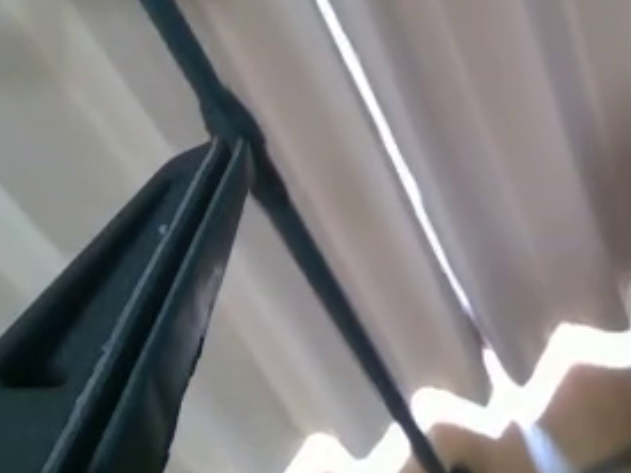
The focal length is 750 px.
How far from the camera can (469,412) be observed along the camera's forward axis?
116.4cm

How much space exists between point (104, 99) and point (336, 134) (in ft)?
0.739

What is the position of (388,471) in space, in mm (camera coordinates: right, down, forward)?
(117, 361, 1173)

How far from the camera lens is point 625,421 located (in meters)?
1.090

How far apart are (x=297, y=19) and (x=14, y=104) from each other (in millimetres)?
267

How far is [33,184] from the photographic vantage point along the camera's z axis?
0.795 m

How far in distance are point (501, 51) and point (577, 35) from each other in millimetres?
89

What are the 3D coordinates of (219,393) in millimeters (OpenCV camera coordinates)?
(-116, 199, 1010)

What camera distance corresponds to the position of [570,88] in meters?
0.809

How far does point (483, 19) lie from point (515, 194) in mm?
242

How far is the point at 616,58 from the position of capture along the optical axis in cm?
79.5

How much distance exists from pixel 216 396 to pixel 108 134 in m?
0.401

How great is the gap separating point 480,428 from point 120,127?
2.427 feet

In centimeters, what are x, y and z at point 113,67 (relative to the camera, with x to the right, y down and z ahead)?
(-18.1, -15.7, 72.6)

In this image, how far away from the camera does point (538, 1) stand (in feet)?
2.414

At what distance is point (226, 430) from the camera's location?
41.53 inches

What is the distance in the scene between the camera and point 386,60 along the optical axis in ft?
2.486

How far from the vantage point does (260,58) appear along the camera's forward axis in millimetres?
739
